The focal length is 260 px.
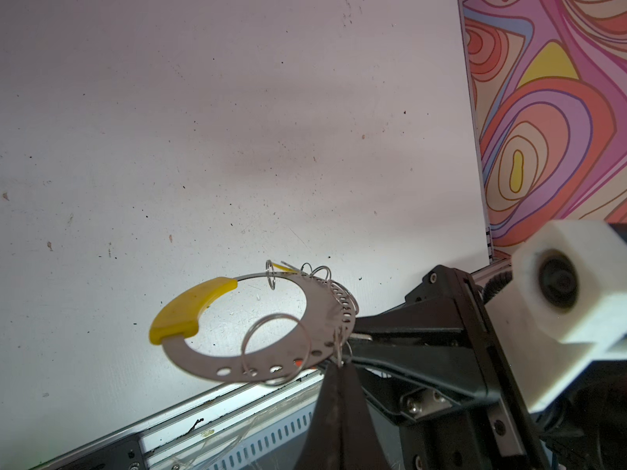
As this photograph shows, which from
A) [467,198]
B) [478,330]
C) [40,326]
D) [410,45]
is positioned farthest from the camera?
[467,198]

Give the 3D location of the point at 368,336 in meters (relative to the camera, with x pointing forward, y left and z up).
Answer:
(0.127, -0.028, -0.046)

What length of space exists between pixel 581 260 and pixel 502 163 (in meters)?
0.689

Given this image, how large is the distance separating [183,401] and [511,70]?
87.6cm

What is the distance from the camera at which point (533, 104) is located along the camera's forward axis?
0.528 metres

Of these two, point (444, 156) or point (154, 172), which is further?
point (444, 156)

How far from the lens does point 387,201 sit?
0.514m

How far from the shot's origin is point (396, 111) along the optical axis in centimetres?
51.8

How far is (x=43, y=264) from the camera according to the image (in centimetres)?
34.6

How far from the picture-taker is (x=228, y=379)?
10.3cm

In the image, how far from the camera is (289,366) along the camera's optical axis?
0.352 feet

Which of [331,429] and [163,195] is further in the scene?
[163,195]

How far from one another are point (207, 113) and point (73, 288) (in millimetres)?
271

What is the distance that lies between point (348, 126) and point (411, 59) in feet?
0.705

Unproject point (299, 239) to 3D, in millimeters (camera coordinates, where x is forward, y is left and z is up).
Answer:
(453, 21, -7)

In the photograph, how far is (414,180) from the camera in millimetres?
537

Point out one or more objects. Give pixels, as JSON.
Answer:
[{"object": "keyring", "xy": [194, 359]}]

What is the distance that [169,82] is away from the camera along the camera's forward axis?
385 millimetres
